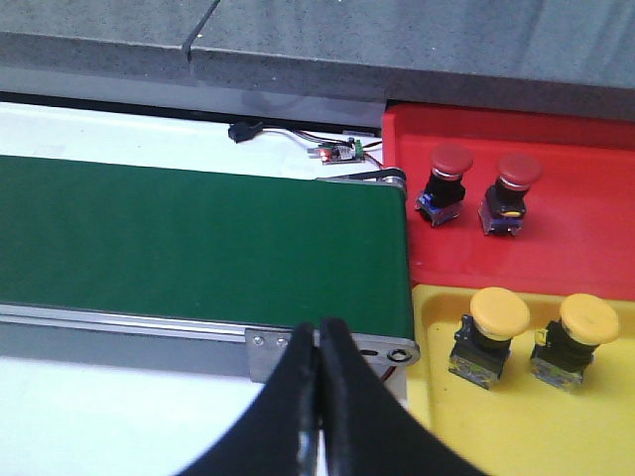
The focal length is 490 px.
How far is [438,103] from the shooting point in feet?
1.77

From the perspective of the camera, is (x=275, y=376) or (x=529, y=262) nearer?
(x=275, y=376)

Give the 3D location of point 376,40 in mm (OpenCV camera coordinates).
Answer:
(70, -211, 557)

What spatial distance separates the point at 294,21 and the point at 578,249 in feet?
1.31

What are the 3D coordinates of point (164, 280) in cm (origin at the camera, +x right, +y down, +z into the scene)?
(-10.4, 3.7, 34.0)

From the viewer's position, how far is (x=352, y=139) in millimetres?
567

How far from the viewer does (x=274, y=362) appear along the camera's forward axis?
34.0 centimetres

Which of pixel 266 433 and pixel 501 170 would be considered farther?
pixel 501 170

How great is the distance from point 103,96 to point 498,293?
19.84 inches

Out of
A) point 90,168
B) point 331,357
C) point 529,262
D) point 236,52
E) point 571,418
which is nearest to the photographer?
point 331,357

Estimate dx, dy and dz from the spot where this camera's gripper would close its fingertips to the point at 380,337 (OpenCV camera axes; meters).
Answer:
(0.039, 0.039, 0.198)

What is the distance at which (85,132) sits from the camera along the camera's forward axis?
1.880 ft

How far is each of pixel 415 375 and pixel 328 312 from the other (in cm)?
7.9

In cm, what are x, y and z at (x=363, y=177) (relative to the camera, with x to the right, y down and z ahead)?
(4.4, -4.4, 43.5)

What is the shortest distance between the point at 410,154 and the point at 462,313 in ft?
0.71

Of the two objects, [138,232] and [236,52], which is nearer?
[138,232]

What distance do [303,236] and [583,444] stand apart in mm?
243

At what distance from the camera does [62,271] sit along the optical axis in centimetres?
34.2

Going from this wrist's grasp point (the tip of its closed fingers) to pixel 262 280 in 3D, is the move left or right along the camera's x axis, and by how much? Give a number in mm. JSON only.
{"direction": "left", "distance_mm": 40}

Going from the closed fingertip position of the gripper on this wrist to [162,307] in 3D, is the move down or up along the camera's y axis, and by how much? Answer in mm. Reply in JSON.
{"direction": "down", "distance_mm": 22}

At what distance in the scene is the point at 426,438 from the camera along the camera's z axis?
68 millimetres

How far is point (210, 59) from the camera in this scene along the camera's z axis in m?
0.53

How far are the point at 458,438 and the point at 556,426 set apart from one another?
7.1 centimetres

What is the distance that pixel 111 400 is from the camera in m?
0.35

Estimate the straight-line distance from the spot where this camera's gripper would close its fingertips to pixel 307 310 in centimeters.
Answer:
21.2

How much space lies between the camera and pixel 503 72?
51.4 cm

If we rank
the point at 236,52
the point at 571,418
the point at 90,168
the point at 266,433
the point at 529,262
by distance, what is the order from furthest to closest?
the point at 236,52, the point at 529,262, the point at 90,168, the point at 571,418, the point at 266,433
